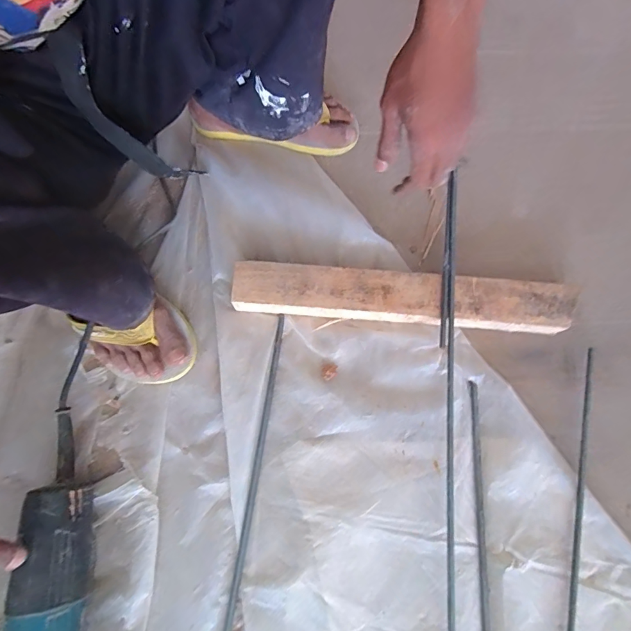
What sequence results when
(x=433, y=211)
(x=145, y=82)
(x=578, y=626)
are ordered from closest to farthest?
(x=145, y=82)
(x=578, y=626)
(x=433, y=211)

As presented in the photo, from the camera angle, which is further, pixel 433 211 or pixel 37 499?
pixel 433 211

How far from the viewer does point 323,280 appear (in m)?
0.45

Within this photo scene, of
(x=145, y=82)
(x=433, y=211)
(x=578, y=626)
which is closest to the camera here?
(x=145, y=82)

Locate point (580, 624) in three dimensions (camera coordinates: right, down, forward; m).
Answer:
(0.261, 0.303, 0.379)

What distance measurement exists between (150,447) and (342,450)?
210mm

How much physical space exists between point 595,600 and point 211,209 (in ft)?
1.98

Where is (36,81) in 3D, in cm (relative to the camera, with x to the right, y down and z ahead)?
(-20.9, -17.6, 29.5)

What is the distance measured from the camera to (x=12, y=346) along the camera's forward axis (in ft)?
1.51

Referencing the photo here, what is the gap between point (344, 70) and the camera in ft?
2.47

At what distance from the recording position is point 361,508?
407mm

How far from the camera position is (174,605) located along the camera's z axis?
15.34 inches

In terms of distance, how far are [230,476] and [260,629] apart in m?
0.14

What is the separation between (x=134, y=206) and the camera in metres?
0.52

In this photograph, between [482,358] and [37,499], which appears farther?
[482,358]

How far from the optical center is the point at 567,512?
40.3 cm

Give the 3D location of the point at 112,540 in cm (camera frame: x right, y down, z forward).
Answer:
(-20.8, 23.1, 41.5)

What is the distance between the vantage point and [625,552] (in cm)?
39.6

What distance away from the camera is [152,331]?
43.9 centimetres

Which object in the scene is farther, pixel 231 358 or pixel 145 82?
pixel 231 358

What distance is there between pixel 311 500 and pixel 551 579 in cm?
25.3

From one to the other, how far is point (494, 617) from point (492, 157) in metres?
0.56

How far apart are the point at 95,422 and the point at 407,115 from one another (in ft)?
1.47
